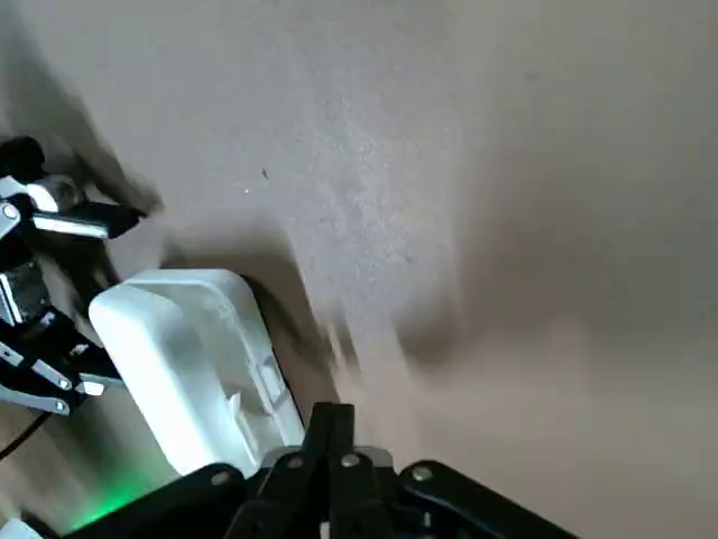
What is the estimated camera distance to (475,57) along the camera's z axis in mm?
112

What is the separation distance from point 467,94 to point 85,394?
26.3 cm

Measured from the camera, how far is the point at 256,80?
14.4 centimetres

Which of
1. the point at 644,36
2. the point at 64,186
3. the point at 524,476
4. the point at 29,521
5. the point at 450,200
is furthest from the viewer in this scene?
the point at 29,521

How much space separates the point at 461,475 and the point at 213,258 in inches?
5.53

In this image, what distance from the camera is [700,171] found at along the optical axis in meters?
0.10

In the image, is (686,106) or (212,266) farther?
(212,266)

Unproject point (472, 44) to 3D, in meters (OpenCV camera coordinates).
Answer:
(0.029, -0.058, 0.111)

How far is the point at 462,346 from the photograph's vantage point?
156mm

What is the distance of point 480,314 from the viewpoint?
0.483ft

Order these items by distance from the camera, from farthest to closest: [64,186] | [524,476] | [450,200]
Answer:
[64,186]
[524,476]
[450,200]

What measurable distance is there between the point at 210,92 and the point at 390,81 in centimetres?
7.0

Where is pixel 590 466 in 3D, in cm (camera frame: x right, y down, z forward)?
(8.3, 7.1, 15.6)

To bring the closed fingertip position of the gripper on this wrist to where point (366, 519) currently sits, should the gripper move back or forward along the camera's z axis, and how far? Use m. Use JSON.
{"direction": "back", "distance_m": 0.076}

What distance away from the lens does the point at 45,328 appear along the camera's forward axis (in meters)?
0.24

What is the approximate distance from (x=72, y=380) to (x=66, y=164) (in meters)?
0.12

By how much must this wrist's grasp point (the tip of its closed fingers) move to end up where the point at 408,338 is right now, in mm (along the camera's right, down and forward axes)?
(27, -29, 10)

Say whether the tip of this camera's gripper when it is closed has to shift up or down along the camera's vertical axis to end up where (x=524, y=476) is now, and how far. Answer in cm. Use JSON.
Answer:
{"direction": "down", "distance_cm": 2.7}

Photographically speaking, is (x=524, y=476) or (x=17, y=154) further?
(x=17, y=154)

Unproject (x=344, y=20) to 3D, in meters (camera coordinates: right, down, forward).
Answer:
(-0.004, -0.071, 0.122)

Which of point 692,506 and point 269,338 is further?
point 269,338

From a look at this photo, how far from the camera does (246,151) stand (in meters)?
0.16

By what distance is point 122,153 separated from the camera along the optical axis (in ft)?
0.62

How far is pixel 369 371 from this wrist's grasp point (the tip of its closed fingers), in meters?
0.03

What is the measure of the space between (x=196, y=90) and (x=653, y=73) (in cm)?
14.0

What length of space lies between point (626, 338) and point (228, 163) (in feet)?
0.49

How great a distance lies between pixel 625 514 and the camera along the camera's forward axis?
159 mm
